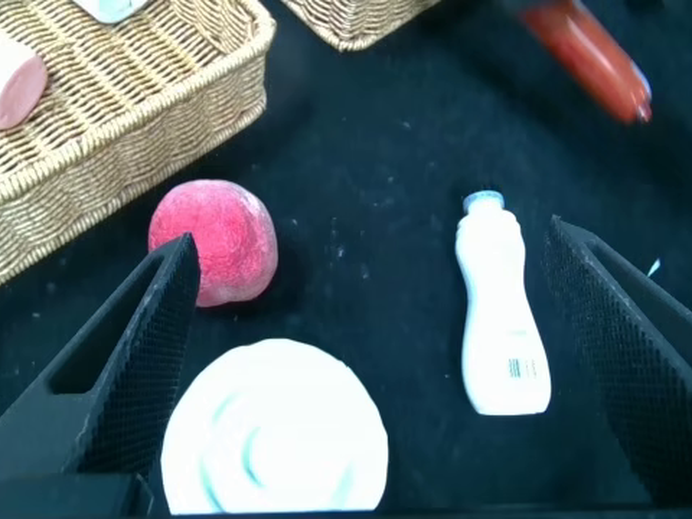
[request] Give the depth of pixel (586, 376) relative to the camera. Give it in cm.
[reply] Roughly 29.6 cm.
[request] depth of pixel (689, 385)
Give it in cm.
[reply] About 7.4 cm.
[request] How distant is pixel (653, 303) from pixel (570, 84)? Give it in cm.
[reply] Roughly 37.7 cm.
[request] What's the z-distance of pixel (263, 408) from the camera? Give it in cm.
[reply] About 22.9 cm from the camera.
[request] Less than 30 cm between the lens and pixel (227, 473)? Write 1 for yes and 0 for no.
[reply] 1
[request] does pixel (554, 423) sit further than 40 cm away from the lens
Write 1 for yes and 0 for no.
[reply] 0
